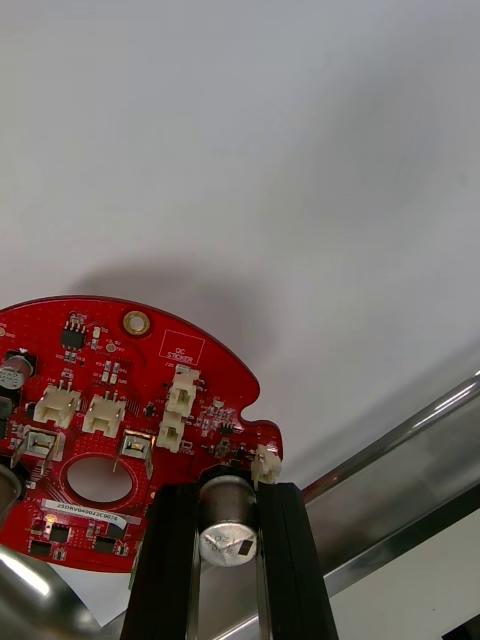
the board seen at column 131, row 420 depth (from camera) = 11.1 cm
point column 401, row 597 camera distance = 17.8 cm
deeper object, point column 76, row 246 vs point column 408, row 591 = Point column 408, row 591
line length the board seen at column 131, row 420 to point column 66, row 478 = 2.7 cm
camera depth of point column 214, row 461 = 11.7 cm
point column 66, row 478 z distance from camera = 11.4 cm
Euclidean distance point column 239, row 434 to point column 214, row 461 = 1.2 cm
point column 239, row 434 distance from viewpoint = 11.6 cm
